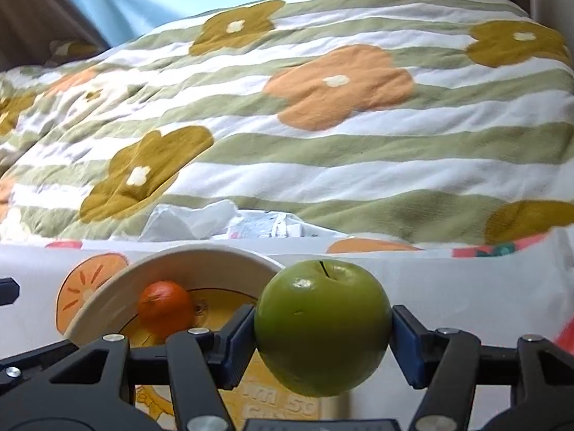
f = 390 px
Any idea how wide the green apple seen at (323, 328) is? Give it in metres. My estimate is 0.045 metres.
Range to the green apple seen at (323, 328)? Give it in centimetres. Somewhere near 11.6 centimetres.
